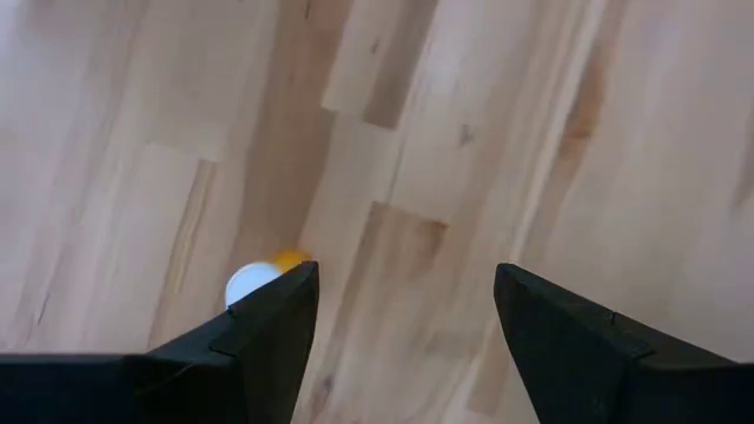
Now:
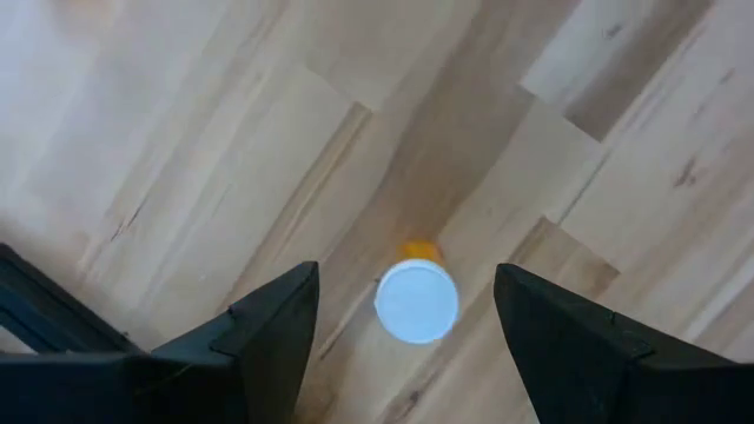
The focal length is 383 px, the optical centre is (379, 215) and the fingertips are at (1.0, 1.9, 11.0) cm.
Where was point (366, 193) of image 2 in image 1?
[233, 227]
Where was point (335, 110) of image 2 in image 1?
[186, 170]
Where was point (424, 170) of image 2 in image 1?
[271, 194]
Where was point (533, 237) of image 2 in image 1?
[373, 219]
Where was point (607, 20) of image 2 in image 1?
[368, 42]
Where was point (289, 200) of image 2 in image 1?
[172, 254]
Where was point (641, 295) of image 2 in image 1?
[469, 240]
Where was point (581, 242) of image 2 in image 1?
[411, 211]
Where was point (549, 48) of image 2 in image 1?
[333, 73]
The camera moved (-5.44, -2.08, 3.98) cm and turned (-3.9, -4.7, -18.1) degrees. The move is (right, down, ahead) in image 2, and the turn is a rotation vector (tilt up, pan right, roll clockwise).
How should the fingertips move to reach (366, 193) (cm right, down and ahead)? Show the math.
Same point in image 1: (233, 227)
Lens distortion: small
Corrected for the turn = (233, 227) rotated by (3.9, 4.7, 18.1) degrees = (274, 161)
Disparity in x = 274 − 366 = -92 px
Pixels from centre = 274 − 379 = -105 px
Depth = (focal length × move right − pixels from centre × move ahead) ÷ disparity = (383 × (-5.44) − (-105) × 3.98) ÷ (-92) = (-2083.52 − (-417.9)) ÷ (-92) = -1665.62 ÷ (-92) = 18.1 cm
Right of the camera = (x − centre x) × depth ÷ focal length = (366 − 379) × 18.1 ÷ 383 = -0.6 cm
Down from the camera = (y − centre y) × depth ÷ focal length = (193 − 215) × 18.1 ÷ 383 = -1.0 cm
From the fingertips = (right, down, depth) − fingertips = (-0.6, -1.0, 18.1) − (1.0, 1.9, 11.0) = (-1.6, -2.9, 7.1) cm
If I closed now, would that point be between the fingertips? no
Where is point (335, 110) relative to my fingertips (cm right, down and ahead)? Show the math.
Same point in image 1: (186, 170)
Lens distortion: small
Corrected for the turn = (186, 170) rotated by (3.9, 4.7, 18.1) degrees = (248, 94)
Disparity in x = 248 − 335 = -87 px
Pixels from centre = 248 − 379 = -131 px
Depth = (focal length × move right − pixels from centre × move ahead) ÷ disparity = (383 × (-5.44) − (-131) × 3.98) ÷ (-87) = (-2083.52 − (-521.38)) ÷ (-87) = -1562.14 ÷ (-87) = 18.0 cm
Right of the camera = (x − centre x) × depth ÷ focal length = (335 − 379) × 18.0 ÷ 383 = -2.1 cm
Down from the camera = (y − centre y) × depth ÷ focal length = (110 − 215) × 18.0 ÷ 383 = -4.9 cm
From the fingertips = (right, down, depth) − fingertips = (-2.1, -4.9, 18.0) − (1.0, 1.9, 11.0) = (-3.1, -6.8, 7.0) cm
If I closed now, would that point be between the fingertips? no
